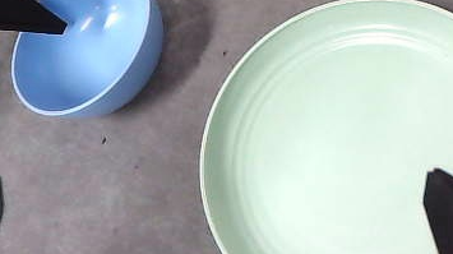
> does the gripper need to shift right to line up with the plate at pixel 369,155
Yes.
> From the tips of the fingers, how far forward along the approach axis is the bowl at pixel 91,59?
36.2 cm.
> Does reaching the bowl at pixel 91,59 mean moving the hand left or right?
Left.
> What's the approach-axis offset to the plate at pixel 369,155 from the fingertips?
20.1 cm.
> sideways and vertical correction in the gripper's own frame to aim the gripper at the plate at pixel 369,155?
9.5 cm right, 11.5 cm down.
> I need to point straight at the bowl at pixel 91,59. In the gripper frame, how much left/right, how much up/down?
10.7 cm left, 11.7 cm down.
